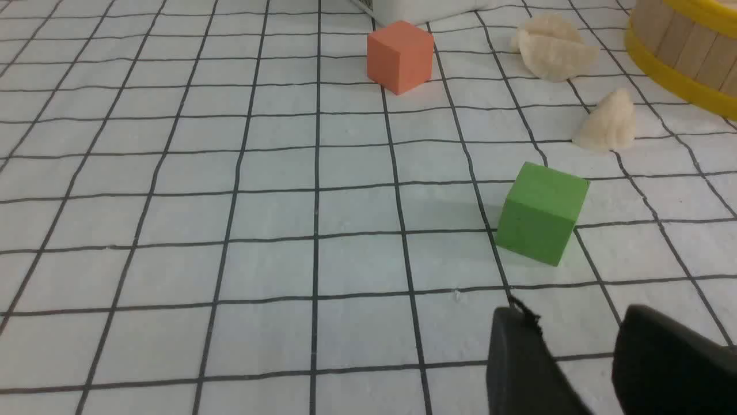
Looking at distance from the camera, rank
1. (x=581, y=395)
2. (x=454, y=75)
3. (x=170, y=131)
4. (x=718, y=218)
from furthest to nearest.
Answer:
(x=454, y=75)
(x=170, y=131)
(x=718, y=218)
(x=581, y=395)

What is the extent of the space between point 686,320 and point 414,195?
6.25 inches

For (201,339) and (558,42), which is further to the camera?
(558,42)

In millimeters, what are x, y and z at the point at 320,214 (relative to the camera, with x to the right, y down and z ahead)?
(-31, 0, 310)

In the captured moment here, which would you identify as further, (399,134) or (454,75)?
(454,75)

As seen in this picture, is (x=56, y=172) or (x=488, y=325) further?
(x=56, y=172)

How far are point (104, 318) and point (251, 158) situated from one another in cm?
13.7

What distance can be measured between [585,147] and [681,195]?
0.221ft

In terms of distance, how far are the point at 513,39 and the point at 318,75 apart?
181 millimetres

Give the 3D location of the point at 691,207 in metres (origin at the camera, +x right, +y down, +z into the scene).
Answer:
(0.195, -0.004, 0.320)

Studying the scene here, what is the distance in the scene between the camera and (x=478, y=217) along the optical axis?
0.310 m

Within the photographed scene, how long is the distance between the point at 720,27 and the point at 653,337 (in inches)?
13.61

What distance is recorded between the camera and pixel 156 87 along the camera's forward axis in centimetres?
40.9

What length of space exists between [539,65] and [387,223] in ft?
0.742

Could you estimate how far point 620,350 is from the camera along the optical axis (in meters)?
0.110

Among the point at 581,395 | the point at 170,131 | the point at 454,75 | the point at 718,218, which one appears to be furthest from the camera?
the point at 454,75

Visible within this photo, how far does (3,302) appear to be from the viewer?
26.3 centimetres

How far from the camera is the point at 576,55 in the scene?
1.429ft

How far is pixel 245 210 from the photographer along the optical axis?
31.1 cm

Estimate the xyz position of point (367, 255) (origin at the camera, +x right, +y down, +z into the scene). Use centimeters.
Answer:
(-0.3, 2.3, 28.8)

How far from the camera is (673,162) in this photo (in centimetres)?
35.1

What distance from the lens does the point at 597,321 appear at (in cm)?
26.1

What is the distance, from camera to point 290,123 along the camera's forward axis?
37.8cm
